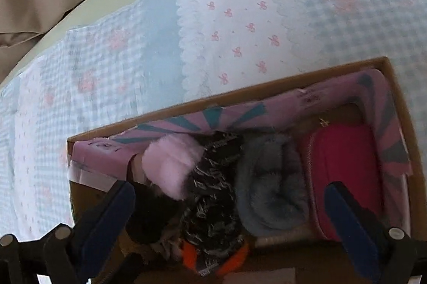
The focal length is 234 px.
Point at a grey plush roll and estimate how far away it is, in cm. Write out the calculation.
Pixel: (271, 186)
Opposite edges: (234, 190), (303, 178)
Apparent span = sqrt((303 - 234)^2 + (190 - 178)^2) = 70 px
Physical span ≈ 5.6 cm
Distance = focal length * physical span / apparent span = 234 * 5.6 / 70 = 18.7 cm
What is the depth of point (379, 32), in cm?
22.5
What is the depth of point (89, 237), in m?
0.063
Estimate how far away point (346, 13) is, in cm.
24.2
